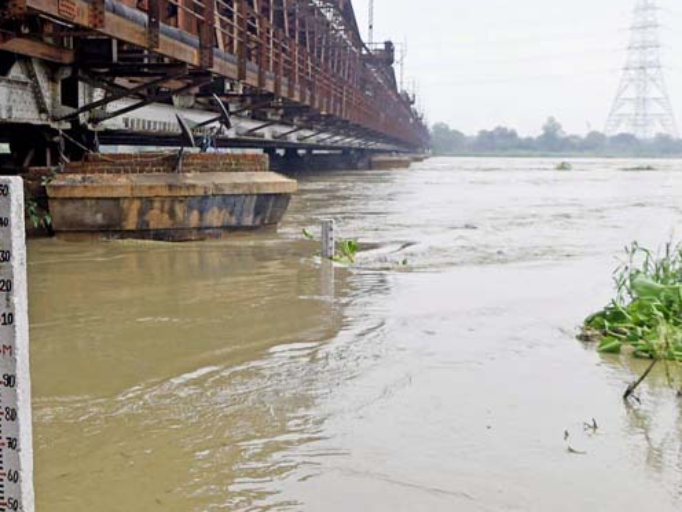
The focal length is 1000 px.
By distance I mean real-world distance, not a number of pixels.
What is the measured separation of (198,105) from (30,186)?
25.6 feet

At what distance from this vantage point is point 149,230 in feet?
40.5

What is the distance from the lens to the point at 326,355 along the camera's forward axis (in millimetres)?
6170

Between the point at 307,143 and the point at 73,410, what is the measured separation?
30.9 metres

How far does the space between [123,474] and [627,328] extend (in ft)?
13.5

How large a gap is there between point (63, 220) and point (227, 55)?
16.4 ft

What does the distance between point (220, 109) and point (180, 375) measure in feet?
39.3

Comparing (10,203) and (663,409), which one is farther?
(663,409)

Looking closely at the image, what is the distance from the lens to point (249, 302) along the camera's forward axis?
8.07 m

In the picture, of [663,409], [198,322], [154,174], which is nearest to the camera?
[663,409]

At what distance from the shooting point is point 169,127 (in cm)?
1714

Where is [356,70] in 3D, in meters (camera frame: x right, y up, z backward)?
(0.72, 8.77, -47.69)

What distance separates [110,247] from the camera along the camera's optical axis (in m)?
11.6

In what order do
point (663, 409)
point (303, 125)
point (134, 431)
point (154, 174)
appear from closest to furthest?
point (134, 431) < point (663, 409) < point (154, 174) < point (303, 125)

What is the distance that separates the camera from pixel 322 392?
5251 millimetres

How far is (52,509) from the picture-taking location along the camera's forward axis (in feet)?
11.2

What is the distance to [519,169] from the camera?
64206 mm

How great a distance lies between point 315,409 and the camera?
491 centimetres

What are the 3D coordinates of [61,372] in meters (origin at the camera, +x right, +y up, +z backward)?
(-1.55, -0.64, -5.42)

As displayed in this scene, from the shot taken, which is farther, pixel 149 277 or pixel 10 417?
pixel 149 277

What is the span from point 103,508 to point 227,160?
10211mm

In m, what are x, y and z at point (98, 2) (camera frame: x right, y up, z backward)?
(-2.45, 2.57, -9.94)

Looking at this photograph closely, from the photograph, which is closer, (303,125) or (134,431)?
(134,431)
